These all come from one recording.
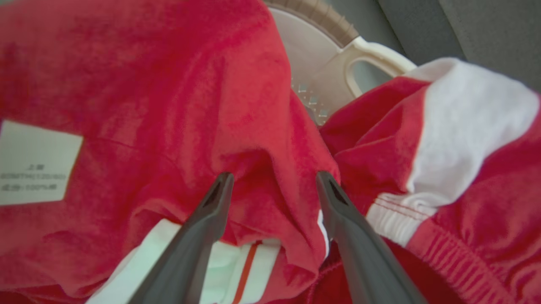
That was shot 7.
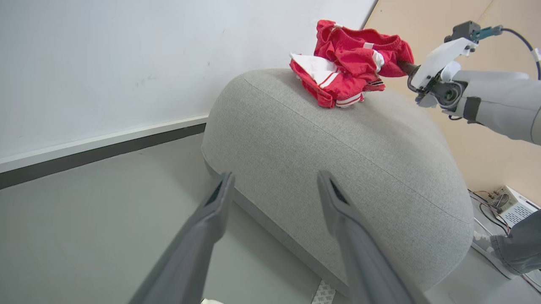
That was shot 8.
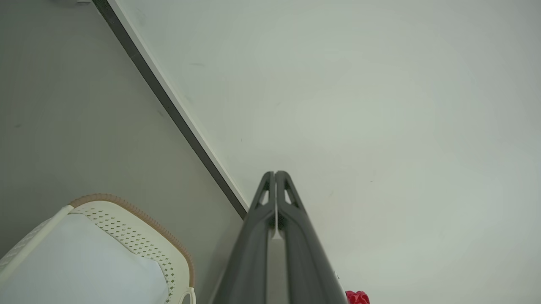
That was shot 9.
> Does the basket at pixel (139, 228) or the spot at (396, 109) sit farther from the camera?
spot at (396, 109)
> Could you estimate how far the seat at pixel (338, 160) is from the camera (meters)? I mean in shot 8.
0.347
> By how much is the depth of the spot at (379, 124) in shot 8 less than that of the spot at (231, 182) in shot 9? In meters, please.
0.463
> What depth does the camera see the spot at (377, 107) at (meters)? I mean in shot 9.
0.642
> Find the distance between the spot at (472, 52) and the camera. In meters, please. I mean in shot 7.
0.222
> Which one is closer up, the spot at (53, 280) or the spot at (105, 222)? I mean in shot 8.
spot at (53, 280)
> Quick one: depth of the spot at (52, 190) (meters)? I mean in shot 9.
0.377
